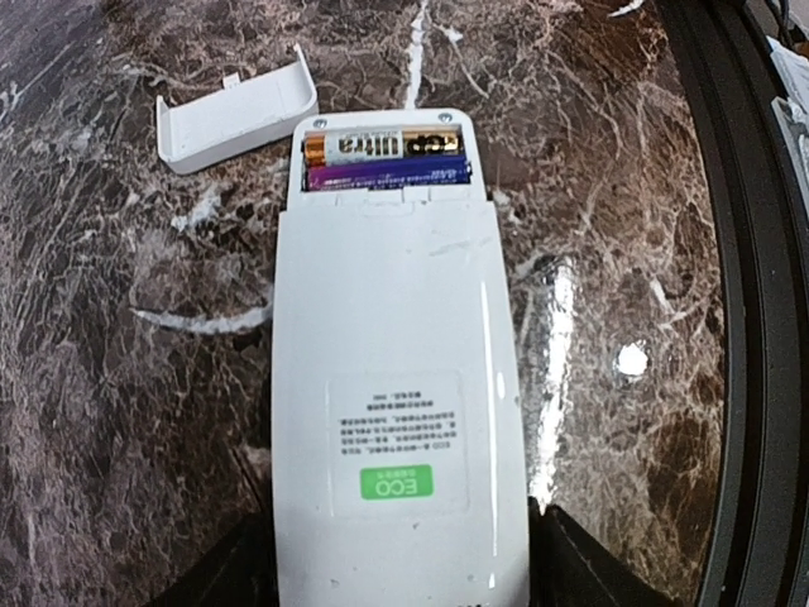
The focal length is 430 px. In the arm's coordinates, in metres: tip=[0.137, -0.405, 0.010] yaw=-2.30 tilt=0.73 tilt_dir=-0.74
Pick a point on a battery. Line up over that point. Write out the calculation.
Battery: at (434, 170)
Spot straight below the gripper: (404, 535)
Gap right in the image ~ 0.009 m
Gap up in the image ~ 0.090 m
Image right, in the arm's axes = (cos(yaw), sin(yaw)) = (cos(-2.30), sin(-2.30)) = (-0.666, -0.746)
Image up, in the arm's axes = (-sin(yaw), cos(yaw)) = (0.746, -0.666)
Move = gap right * image right + gap up * image up = 0.009 * (-0.666, -0.746) + 0.090 * (0.746, -0.666) = (0.061, -0.067) m
New position = tip + move = (0.137, -0.405) + (0.061, -0.067) = (0.198, -0.472) m
Length of the move = sqrt(0.061**2 + (-0.067)**2) = 0.091 m
Already lined up (within 0.02 m)? 0.091 >= 0.02, so no
